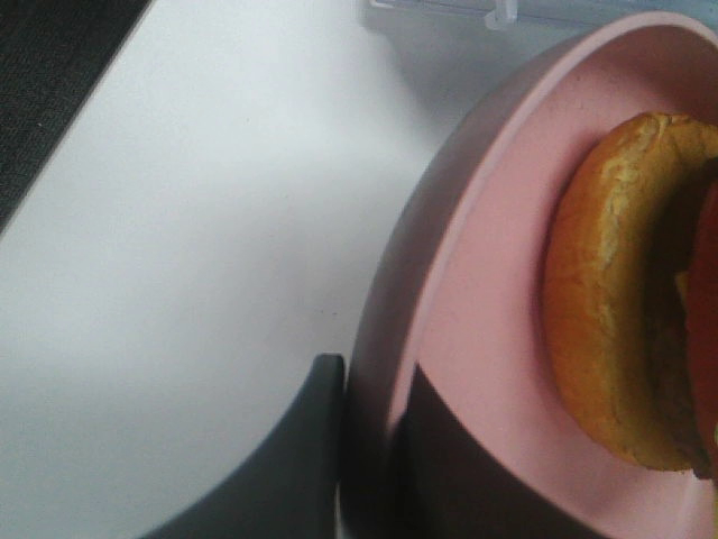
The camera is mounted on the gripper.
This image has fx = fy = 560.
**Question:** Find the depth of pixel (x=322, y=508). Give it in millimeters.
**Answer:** 65 millimeters.

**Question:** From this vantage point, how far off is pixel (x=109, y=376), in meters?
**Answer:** 0.219 meters.

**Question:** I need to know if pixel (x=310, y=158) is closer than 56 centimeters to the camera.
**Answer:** Yes.

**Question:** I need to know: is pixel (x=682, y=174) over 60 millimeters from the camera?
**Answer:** Yes.

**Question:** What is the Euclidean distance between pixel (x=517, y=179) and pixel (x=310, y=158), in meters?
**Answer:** 0.130 meters.

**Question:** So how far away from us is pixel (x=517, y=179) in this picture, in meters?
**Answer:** 0.149 meters.

